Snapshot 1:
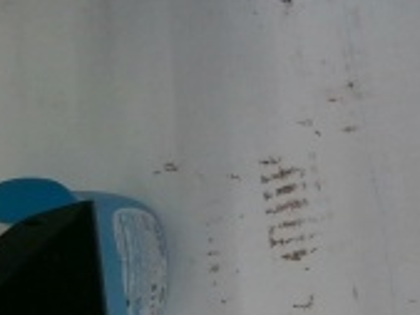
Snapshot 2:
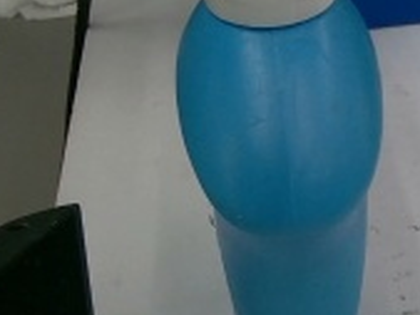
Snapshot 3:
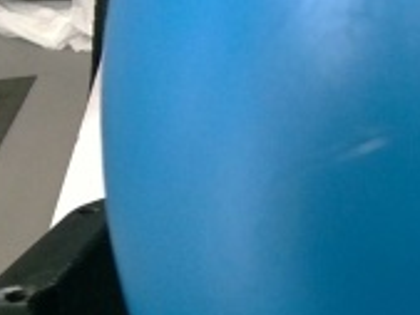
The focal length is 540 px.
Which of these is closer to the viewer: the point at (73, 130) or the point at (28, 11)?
the point at (73, 130)
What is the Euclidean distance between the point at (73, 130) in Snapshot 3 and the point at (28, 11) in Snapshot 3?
approx. 0.629m
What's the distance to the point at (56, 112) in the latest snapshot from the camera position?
approx. 1.600m
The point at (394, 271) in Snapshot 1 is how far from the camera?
approx. 0.348m
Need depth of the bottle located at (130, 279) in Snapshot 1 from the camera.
approx. 0.280m
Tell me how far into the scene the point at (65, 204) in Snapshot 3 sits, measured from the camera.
approx. 0.283m
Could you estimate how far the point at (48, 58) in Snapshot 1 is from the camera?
approx. 0.403m
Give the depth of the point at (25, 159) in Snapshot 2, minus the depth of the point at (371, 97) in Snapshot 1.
1.022m
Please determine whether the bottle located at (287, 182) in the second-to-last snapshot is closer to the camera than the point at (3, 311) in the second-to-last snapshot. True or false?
false
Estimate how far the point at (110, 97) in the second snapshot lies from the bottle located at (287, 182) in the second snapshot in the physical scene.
approx. 0.309m
